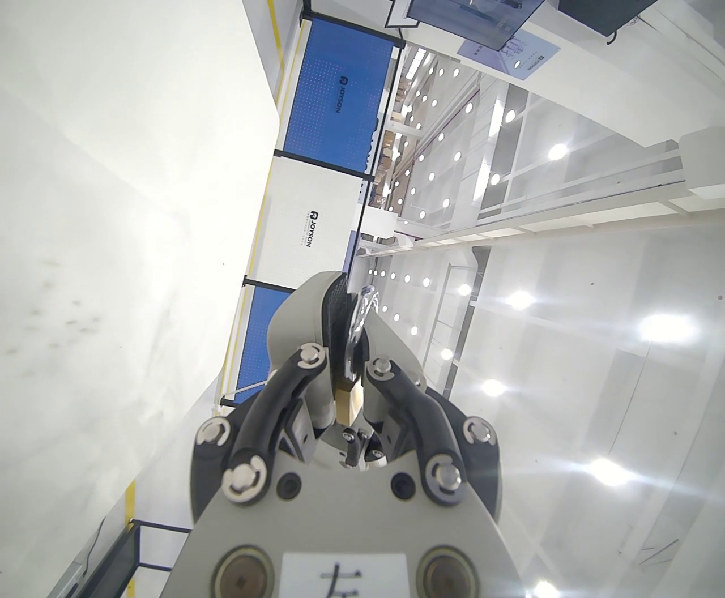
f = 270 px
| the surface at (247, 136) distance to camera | 40.8 centimetres |
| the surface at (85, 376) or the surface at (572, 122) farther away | The surface at (572, 122) |
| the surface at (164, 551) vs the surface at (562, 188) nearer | The surface at (164, 551) |
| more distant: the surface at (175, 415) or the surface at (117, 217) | The surface at (175, 415) |
